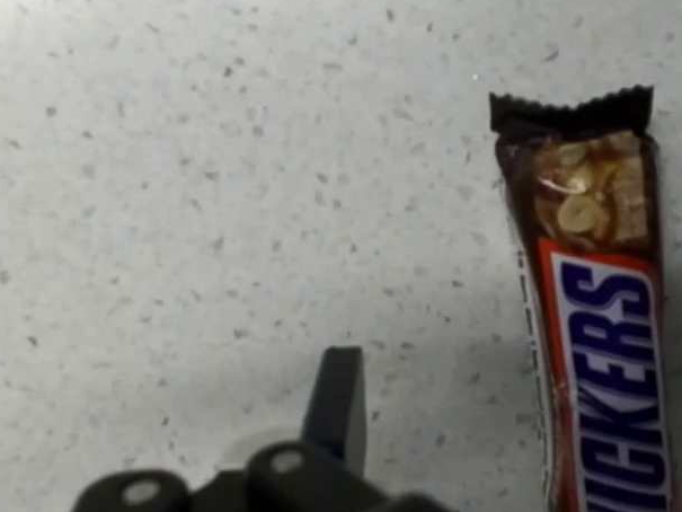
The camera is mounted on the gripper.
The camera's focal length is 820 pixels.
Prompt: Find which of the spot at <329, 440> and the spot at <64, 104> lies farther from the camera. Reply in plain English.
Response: Between the spot at <64, 104> and the spot at <329, 440>, the one that lies farther from the camera is the spot at <64, 104>.

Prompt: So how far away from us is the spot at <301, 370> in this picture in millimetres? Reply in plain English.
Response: The camera sees the spot at <301, 370> at a depth of 199 mm.

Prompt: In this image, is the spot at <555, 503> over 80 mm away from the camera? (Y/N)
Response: Y

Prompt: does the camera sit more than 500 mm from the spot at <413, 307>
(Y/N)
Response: N

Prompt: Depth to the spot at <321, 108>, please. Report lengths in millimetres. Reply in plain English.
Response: The spot at <321, 108> sits 189 mm from the camera.

